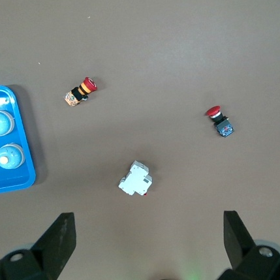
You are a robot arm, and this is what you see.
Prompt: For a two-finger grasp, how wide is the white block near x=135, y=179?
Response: 6.6 centimetres

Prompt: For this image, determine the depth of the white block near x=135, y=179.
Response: 64.5 centimetres

